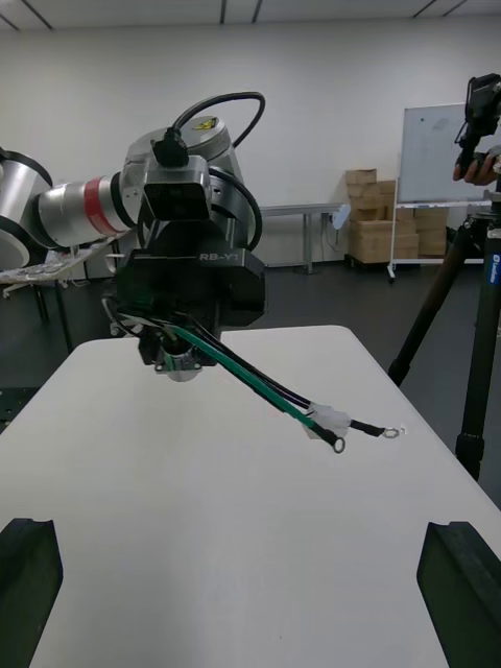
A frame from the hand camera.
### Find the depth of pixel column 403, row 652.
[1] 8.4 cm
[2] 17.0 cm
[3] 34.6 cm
[3]

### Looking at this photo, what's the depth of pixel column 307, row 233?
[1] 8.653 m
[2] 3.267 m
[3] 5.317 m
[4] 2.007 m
[3]

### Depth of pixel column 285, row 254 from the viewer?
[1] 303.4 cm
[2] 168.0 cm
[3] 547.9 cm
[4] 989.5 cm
[3]

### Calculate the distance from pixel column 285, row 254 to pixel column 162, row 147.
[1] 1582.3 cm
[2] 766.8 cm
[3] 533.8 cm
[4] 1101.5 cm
[3]

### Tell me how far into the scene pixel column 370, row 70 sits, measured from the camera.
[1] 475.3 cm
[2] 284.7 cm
[1]

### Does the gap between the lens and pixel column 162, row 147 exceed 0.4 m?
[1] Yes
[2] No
[2]

